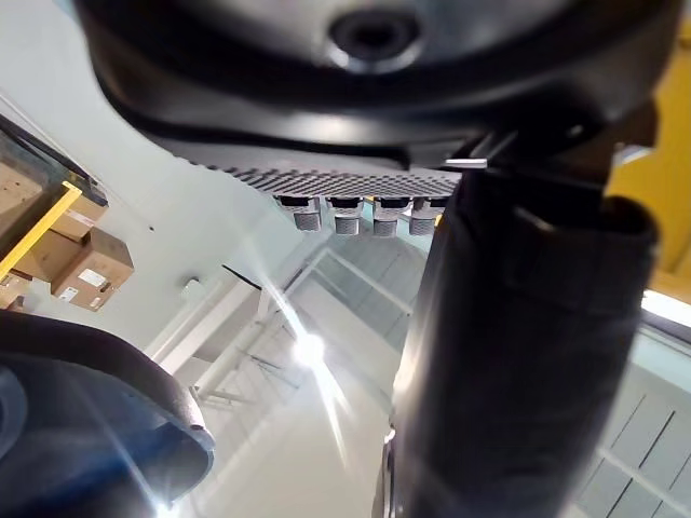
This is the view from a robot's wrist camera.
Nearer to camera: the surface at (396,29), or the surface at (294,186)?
surface at (396,29)

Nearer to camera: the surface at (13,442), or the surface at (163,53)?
surface at (163,53)

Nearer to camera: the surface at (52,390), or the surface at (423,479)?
surface at (423,479)

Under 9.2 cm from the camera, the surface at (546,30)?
Yep.

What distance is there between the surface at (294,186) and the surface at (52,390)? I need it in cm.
18.4

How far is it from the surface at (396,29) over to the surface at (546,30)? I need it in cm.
1.8

